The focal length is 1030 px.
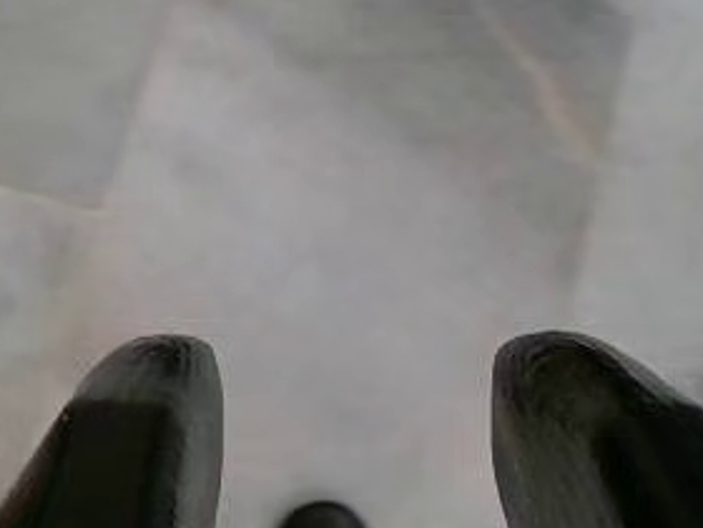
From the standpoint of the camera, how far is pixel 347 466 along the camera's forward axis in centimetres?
67.2

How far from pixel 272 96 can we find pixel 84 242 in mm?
165

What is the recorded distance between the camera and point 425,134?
0.71 metres

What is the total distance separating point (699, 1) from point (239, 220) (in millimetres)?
357

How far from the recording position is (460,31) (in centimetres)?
73.1

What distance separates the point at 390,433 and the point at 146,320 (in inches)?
7.09

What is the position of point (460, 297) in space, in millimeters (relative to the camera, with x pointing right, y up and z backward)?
(73, -24, -695)

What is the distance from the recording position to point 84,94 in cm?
71.5

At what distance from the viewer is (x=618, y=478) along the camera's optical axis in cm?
7.1

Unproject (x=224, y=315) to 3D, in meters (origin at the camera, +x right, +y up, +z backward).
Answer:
(-0.086, -0.036, -0.688)

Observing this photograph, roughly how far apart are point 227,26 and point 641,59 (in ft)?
0.95

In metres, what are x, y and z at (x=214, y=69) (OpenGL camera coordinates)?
(-0.096, 0.135, -0.722)

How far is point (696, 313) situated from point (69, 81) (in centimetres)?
45.9

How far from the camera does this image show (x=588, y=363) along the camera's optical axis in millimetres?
87

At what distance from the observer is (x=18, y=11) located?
2.387ft

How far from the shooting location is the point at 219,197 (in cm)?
70.4

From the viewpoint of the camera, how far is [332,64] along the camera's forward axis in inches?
28.52

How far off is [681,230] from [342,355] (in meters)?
0.24
